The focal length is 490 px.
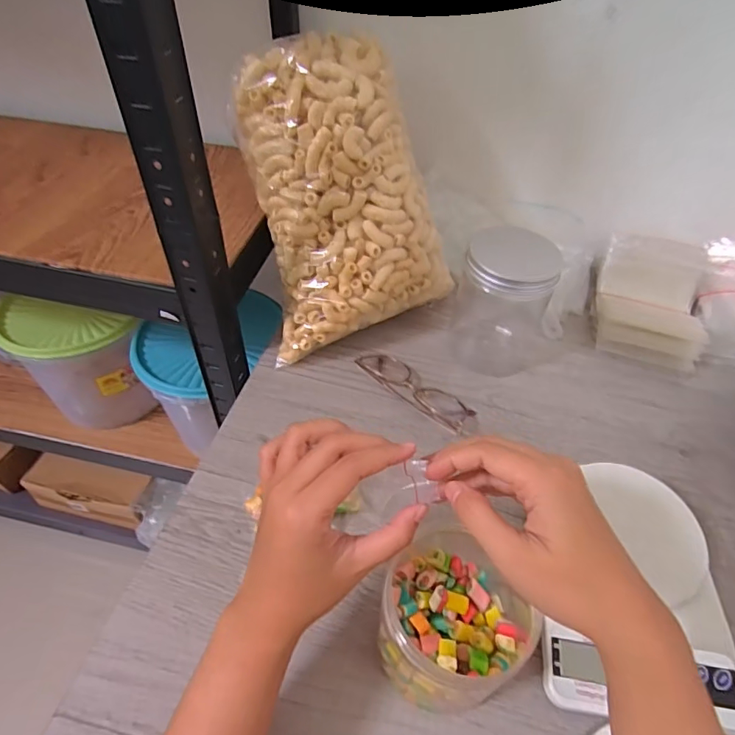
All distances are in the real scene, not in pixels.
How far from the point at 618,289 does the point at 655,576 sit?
1.243 ft

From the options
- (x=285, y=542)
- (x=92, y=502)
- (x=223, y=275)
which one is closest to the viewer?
(x=285, y=542)

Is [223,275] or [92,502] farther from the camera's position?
[92,502]

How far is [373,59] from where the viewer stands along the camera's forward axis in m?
0.47

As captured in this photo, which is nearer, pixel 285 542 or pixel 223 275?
pixel 285 542

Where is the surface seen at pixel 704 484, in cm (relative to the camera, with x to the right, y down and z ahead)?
(31.0, 10.8, 45.0)

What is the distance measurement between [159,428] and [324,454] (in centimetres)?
62.5

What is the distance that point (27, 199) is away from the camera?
56.0cm

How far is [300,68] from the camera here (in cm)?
44.8

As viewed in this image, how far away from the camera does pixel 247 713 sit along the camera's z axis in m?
0.25

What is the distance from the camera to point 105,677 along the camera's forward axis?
0.32 m

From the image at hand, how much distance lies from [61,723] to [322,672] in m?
0.16

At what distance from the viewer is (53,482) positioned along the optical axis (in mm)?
1029

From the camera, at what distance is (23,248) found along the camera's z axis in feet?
1.64

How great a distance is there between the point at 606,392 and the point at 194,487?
1.410 ft

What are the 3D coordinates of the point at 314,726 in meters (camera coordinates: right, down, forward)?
(-0.034, 0.229, 0.312)

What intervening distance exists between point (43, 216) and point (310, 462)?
476 mm

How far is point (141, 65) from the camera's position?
31.9cm

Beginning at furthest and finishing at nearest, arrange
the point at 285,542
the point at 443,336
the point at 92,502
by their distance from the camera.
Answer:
the point at 92,502
the point at 443,336
the point at 285,542

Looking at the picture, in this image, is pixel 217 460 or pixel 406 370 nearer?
pixel 217 460

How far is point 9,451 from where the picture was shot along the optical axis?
1.07 meters

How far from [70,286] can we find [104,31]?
40.0 centimetres

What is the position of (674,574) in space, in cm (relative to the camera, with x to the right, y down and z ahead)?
(21.7, 14.6, 34.6)
